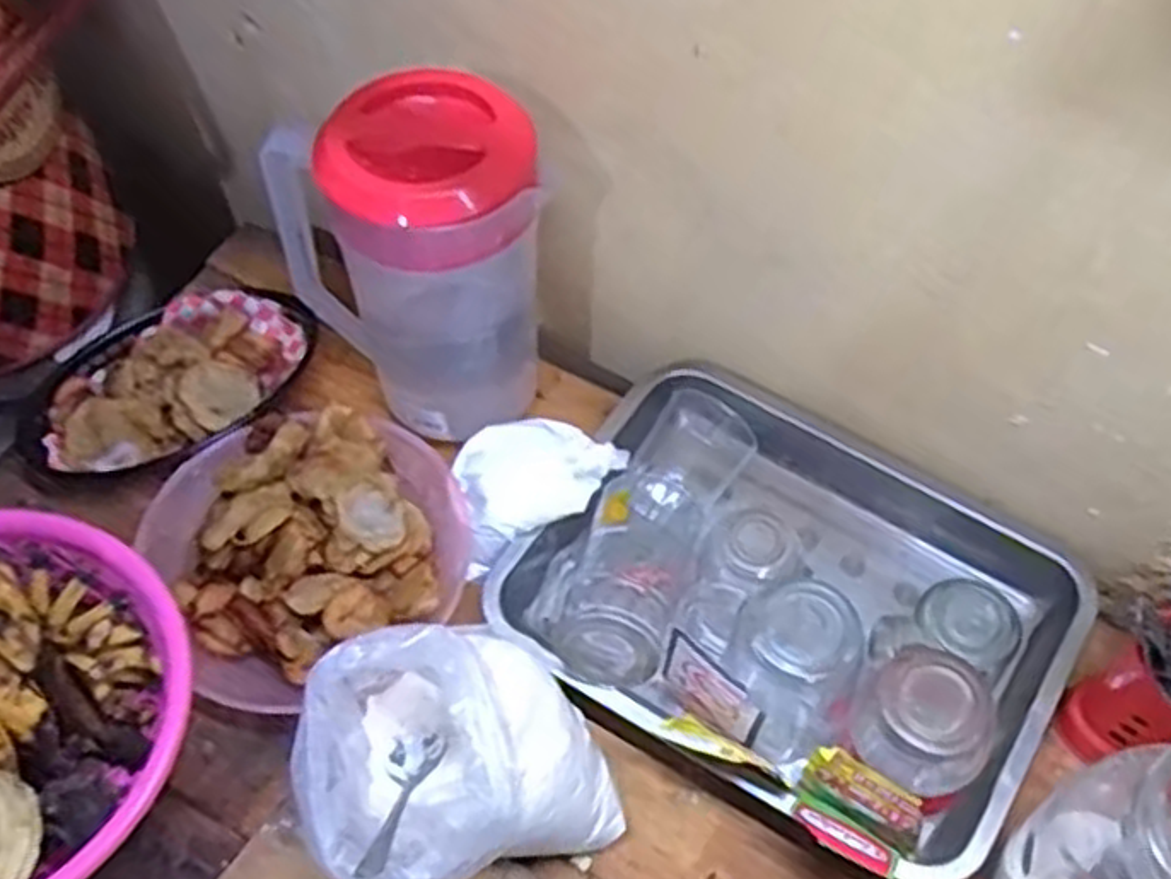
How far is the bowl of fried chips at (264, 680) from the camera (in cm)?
69.8
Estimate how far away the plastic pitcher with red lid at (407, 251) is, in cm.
70.4
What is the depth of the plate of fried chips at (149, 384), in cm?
76.7
